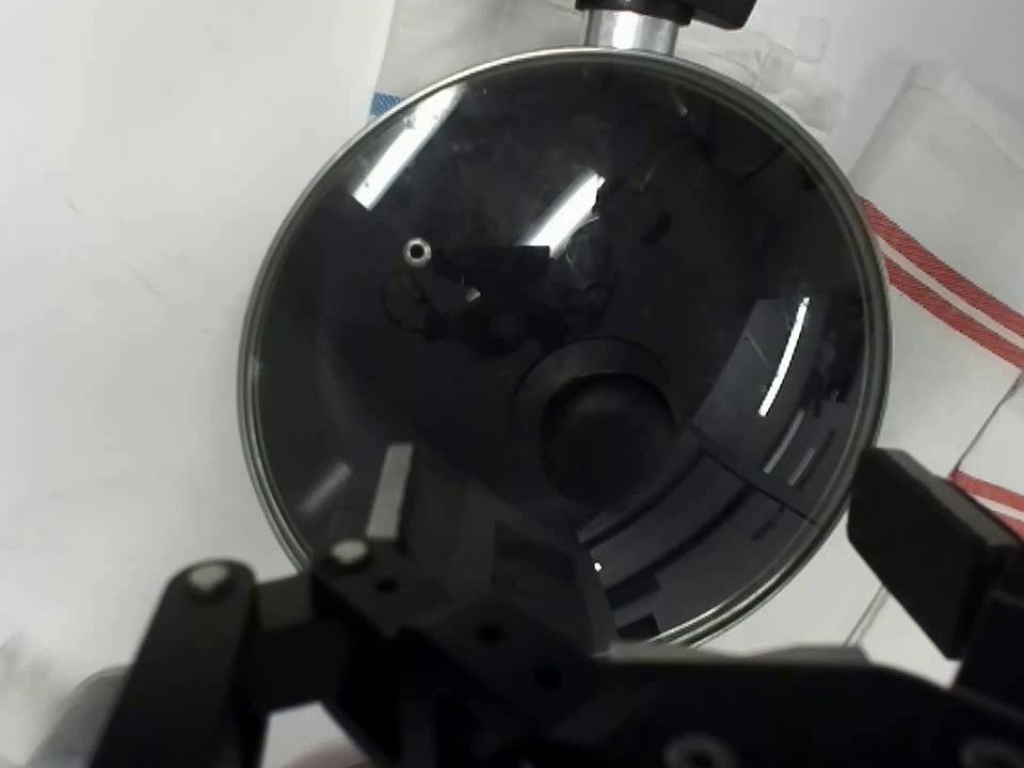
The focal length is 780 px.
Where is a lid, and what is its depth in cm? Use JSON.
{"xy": [564, 353], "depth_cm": 26.1}
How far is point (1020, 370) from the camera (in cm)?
43.3
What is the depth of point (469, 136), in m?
0.286
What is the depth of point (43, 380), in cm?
38.1
